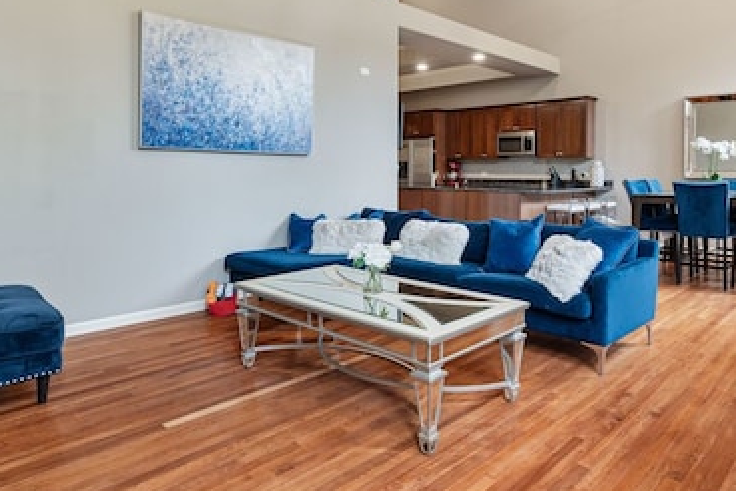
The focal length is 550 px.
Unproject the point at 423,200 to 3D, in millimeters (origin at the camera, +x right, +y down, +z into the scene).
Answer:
(808, -645, 7469)

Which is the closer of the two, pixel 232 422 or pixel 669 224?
pixel 232 422

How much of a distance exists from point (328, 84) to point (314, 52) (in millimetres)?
331

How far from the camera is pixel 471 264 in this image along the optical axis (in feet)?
13.6

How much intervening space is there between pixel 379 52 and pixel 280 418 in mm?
3978

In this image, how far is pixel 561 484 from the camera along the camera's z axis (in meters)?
1.99

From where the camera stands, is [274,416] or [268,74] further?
[268,74]

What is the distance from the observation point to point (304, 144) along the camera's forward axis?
4973 mm

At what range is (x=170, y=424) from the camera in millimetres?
2615

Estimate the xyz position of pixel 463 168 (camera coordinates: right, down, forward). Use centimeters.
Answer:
(172, -137, 933)

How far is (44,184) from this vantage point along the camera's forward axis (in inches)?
148

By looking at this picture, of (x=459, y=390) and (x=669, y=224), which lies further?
(x=669, y=224)

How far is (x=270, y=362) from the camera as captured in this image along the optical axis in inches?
132

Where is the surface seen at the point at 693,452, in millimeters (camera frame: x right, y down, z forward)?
(1304, 815, 2145)

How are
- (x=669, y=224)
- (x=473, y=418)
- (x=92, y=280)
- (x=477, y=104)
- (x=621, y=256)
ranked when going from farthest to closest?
(x=477, y=104), (x=669, y=224), (x=92, y=280), (x=621, y=256), (x=473, y=418)

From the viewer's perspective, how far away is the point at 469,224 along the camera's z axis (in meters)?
4.25

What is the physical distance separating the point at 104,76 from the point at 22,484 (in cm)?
270

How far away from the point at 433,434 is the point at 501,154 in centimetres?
684

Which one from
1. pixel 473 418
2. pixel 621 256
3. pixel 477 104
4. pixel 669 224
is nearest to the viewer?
pixel 473 418

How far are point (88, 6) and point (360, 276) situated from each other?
261 centimetres

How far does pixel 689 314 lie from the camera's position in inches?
160

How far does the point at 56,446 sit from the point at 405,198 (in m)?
5.72

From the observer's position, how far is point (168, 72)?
4.11 metres
